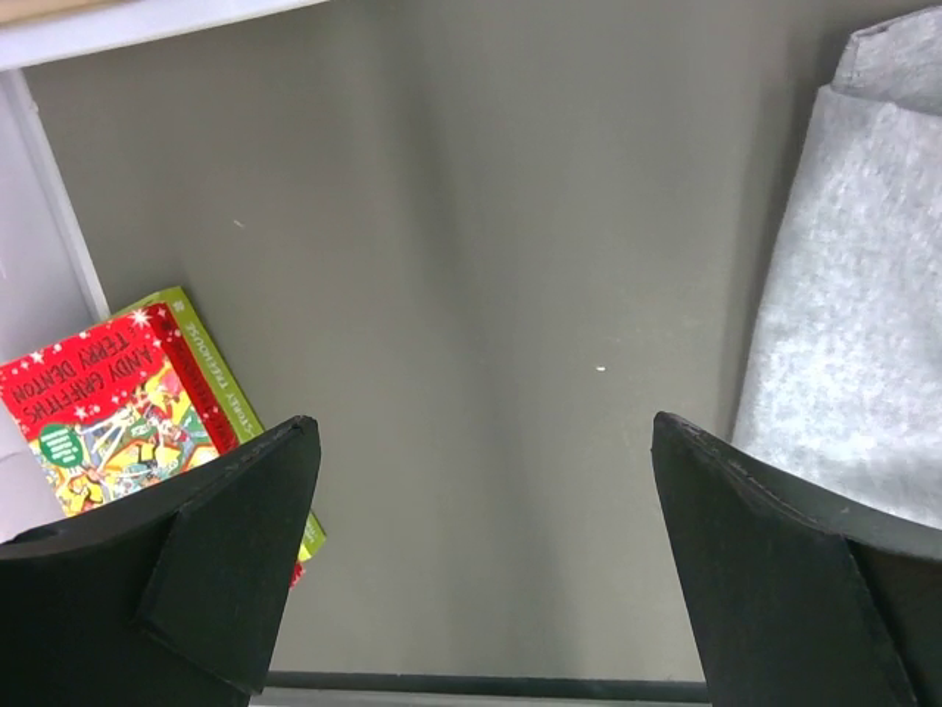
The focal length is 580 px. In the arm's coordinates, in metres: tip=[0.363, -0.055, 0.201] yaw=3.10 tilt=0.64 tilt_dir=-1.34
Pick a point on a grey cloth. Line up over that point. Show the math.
Grey cloth: at (842, 386)
Going straight down, the gripper lands at: (549, 305)
Offset right in the image ≈ 0.146 m
Offset up in the image ≈ -0.032 m
Image right, in the arm's axes = (cos(yaw), sin(yaw)) = (cos(3.10), sin(3.10)) = (-0.999, 0.042)
Image up, in the arm's axes = (-sin(yaw), cos(yaw)) = (-0.042, -0.999)
Move = offset right × image right + offset up × image up = 0.146 × (-0.999, 0.042) + (-0.032) × (-0.042, -0.999) = (-0.145, 0.038) m
New position = tip + move = (0.363, -0.055) + (-0.145, 0.038) = (0.218, -0.017) m
Length of the move = √((-0.145)² + 0.038²) = 0.150 m
Lined up before moving (within 0.02 m)? 0.150 ≥ 0.02, so no
